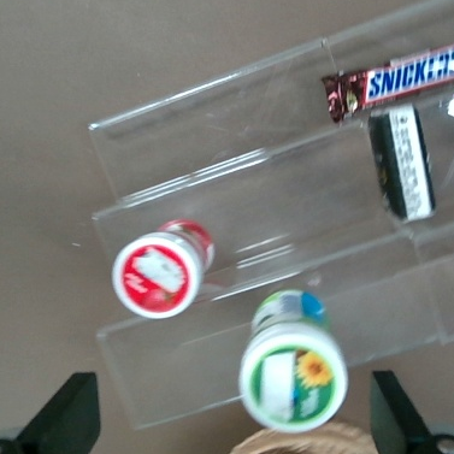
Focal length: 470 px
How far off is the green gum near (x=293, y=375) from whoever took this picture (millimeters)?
238

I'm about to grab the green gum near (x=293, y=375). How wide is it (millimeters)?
54

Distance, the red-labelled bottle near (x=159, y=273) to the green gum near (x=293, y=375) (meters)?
0.110

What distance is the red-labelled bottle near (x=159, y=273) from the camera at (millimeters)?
297

